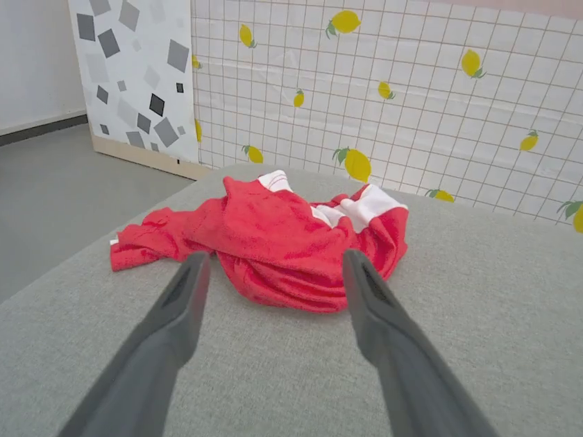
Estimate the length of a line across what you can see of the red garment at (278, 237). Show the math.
True size: about 24.9 cm
Edge pixels: (145, 217), (400, 257)
Size in pixels = sqrt((400 - 145)^2 + (257 - 217)^2) = 258 px
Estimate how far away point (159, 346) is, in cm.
7.7
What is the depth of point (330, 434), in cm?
19.8
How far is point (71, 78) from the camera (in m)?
1.674
